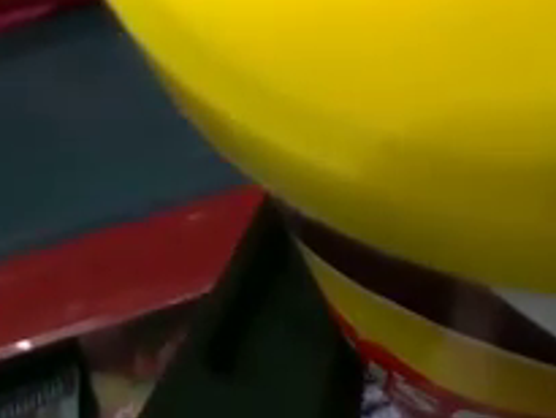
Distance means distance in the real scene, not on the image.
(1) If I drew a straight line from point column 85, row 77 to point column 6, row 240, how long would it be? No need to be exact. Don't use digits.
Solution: One hundred six millimetres.
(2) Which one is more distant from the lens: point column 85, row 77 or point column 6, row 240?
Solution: Point column 85, row 77.
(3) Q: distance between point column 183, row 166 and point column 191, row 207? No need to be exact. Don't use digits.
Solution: Twenty-four millimetres.
